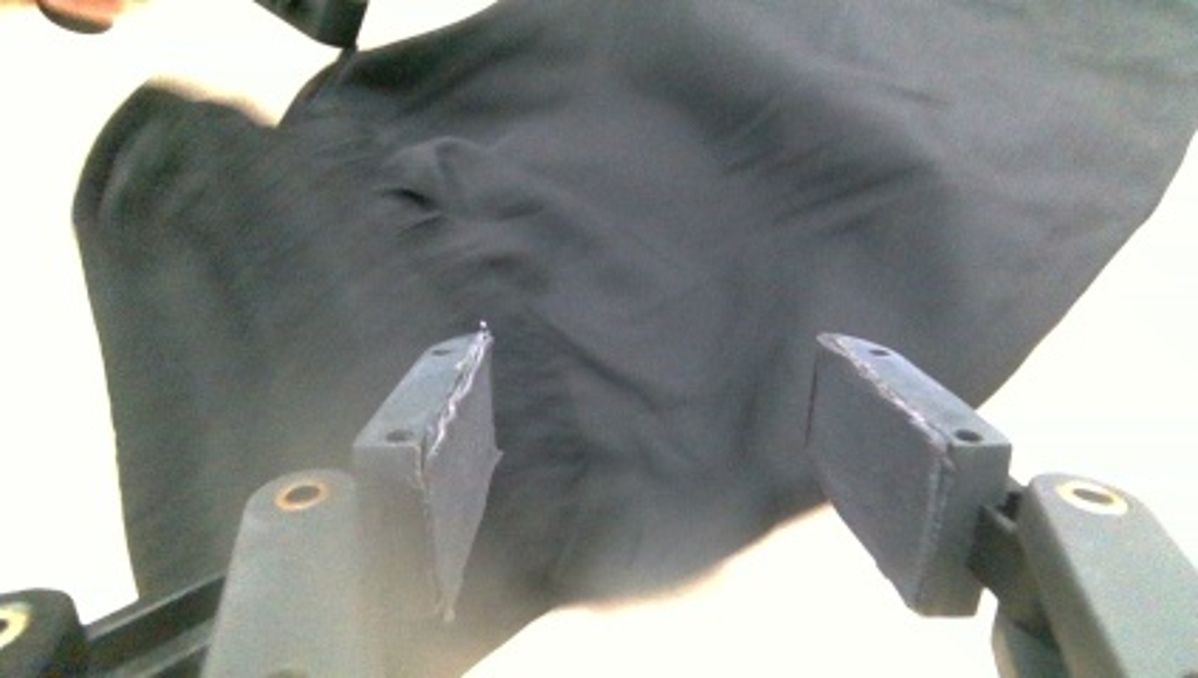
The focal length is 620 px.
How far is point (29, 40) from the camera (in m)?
0.342
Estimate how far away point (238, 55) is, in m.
0.314
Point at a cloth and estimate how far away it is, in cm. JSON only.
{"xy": [637, 283], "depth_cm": 19.4}
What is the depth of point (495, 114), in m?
0.254
